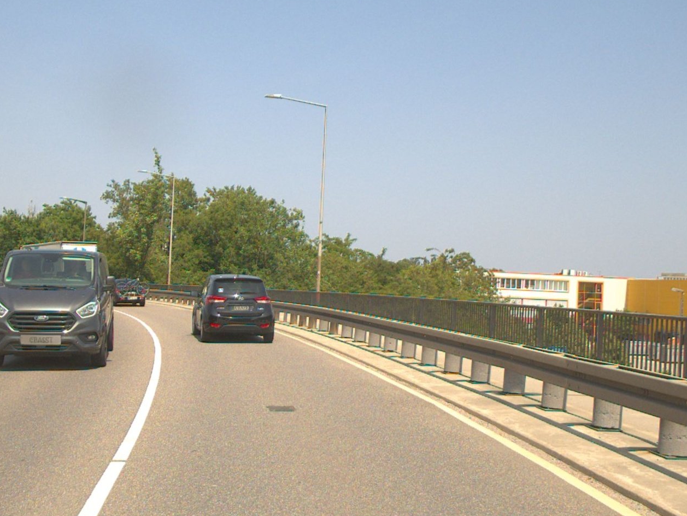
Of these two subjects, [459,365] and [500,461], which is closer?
[500,461]

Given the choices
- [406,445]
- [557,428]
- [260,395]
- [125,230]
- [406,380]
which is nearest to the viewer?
[406,445]

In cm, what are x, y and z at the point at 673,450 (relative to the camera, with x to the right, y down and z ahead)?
(272, 152, 749)

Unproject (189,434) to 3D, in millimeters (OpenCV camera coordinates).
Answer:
(-1519, 1652, 8602)

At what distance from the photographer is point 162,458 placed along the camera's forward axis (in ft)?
24.3

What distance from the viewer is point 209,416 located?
985 cm

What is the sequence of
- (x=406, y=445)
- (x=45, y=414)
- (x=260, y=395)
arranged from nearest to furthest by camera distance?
(x=406, y=445)
(x=45, y=414)
(x=260, y=395)

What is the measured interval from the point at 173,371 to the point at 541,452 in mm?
7704

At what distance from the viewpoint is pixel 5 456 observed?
24.4ft

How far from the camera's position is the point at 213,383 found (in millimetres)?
12796

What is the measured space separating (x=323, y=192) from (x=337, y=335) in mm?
15219

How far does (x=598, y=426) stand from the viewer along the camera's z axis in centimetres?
882

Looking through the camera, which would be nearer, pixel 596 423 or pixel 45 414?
pixel 596 423

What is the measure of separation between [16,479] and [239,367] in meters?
8.56

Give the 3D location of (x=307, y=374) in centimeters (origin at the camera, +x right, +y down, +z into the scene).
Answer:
(-58, 179, 1432)

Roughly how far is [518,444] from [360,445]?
4.93 ft

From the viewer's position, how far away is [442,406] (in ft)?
35.0

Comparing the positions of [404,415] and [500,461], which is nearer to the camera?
[500,461]

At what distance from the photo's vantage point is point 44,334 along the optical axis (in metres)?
14.8

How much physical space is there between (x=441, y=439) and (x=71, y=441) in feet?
11.7

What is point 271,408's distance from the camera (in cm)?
1035

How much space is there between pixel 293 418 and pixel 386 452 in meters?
2.06

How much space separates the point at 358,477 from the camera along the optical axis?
6.89m
